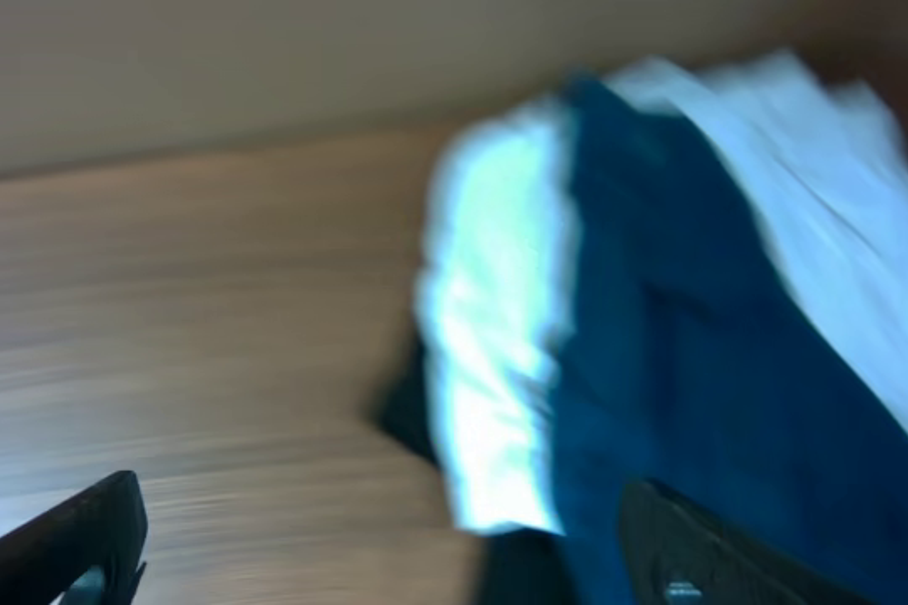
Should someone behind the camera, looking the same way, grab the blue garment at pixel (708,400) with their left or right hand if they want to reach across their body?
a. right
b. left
b
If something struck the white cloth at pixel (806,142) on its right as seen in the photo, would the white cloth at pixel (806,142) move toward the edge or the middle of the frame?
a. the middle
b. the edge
a
